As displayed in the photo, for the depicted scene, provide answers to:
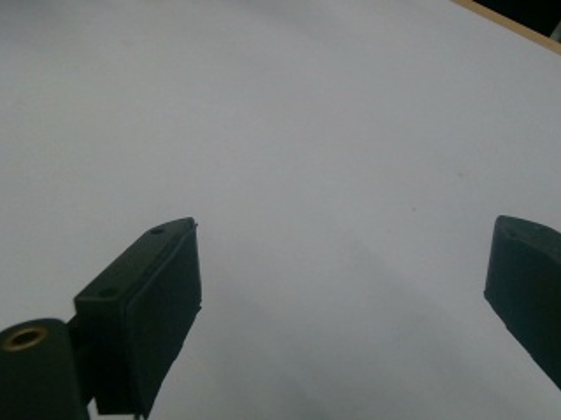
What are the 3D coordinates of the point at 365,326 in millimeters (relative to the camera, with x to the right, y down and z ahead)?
(37, 51, 163)

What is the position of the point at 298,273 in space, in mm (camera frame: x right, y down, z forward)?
(9, 29, 176)

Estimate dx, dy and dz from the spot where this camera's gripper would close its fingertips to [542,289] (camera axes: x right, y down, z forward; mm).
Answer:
(36, 10, -38)

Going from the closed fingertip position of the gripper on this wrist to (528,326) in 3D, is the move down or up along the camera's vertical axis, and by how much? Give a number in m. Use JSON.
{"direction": "down", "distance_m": 0.019}

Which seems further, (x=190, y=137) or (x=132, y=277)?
(x=190, y=137)

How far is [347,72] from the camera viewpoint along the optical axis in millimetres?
289

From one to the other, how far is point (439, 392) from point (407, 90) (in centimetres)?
21.6

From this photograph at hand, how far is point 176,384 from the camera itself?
0.467 feet

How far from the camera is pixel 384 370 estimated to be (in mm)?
152

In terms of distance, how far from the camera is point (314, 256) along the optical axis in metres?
0.18

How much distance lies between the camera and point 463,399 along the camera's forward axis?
148 mm

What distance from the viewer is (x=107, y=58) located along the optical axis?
0.864 feet

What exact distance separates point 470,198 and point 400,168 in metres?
0.04

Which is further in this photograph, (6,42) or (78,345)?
(6,42)

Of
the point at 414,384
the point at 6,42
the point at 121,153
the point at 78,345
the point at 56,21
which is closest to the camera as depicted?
the point at 78,345

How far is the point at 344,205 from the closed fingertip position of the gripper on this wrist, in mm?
95

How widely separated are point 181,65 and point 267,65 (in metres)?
0.06

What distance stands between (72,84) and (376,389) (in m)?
0.24

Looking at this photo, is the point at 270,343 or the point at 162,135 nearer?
the point at 270,343

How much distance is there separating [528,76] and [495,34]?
0.08m

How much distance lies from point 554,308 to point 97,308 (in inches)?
3.32

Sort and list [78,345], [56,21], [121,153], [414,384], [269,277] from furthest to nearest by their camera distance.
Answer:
[56,21] > [121,153] > [269,277] > [414,384] > [78,345]

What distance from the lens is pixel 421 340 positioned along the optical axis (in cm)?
16.1

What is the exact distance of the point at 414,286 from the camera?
17.8cm

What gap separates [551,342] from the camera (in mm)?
72

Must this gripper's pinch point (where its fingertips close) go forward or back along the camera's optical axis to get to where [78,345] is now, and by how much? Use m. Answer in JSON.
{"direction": "back", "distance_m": 0.044}

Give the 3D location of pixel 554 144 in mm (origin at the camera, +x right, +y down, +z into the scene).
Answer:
(201, -48, 263)
